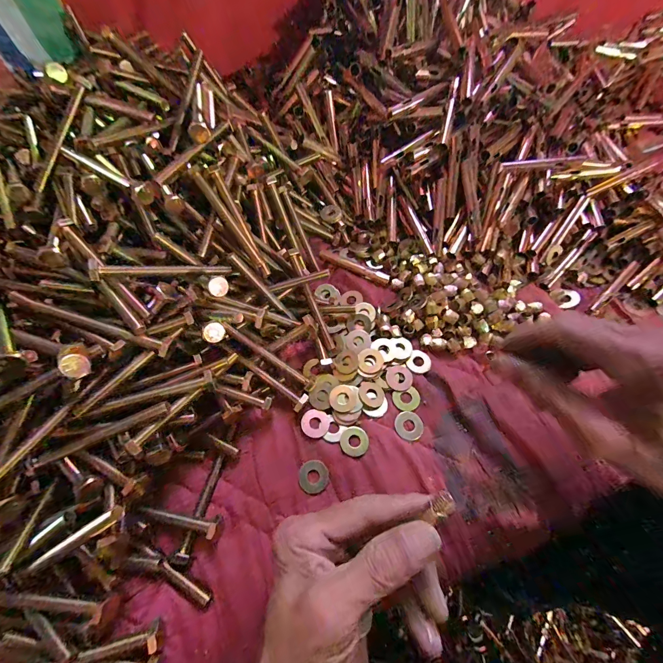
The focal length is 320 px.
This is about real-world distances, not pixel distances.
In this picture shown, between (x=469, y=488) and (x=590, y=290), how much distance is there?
0.259 metres

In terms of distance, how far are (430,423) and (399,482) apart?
5.7cm

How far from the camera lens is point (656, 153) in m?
0.463

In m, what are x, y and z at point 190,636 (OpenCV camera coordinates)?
(-0.098, 0.211, 0.224)

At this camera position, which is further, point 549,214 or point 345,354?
point 549,214

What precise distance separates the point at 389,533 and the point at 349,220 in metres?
0.317

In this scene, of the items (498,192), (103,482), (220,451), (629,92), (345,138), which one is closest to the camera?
(103,482)

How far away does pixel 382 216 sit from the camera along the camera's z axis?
0.375 metres

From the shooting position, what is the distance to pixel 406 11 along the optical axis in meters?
0.343

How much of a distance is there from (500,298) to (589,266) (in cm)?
11.9

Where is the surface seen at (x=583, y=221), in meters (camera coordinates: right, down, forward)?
(0.283, -0.123, 0.363)

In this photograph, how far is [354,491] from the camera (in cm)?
26.3

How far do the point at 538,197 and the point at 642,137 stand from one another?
28.3cm

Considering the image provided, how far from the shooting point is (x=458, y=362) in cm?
31.5

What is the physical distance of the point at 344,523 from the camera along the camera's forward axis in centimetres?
18.7

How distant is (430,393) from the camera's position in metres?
0.297

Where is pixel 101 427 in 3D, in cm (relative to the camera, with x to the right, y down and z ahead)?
(-16.7, 7.0, 23.4)

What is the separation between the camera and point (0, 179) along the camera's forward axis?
11.88 inches

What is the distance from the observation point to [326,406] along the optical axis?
0.291 m

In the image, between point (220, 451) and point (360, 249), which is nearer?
point (220, 451)

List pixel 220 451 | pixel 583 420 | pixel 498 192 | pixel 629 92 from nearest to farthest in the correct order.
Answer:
1. pixel 583 420
2. pixel 220 451
3. pixel 498 192
4. pixel 629 92

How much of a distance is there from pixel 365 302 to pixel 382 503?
0.648 feet

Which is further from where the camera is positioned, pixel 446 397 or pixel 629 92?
pixel 629 92
